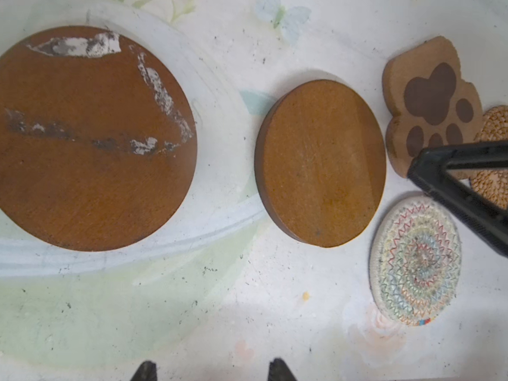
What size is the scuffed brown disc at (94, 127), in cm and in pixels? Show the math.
Actual size ≈ 10.8 cm
Opposite edges: (7, 215), (160, 62)
Size in pixels = √((160 - 7)² + (215 - 62)²) = 216 px
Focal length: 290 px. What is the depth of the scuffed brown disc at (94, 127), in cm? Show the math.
Distance from the camera = focal length · actual size / size in pixels = 290 · 10.8 / 216 = 14.5 cm
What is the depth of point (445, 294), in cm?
26.0
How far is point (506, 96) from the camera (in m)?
0.295
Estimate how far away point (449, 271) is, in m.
0.261
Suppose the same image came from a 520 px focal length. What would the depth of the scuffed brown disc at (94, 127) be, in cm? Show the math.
Distance from the camera = focal length · actual size / size in pixels = 520 · 10.8 / 216 = 26.0 cm
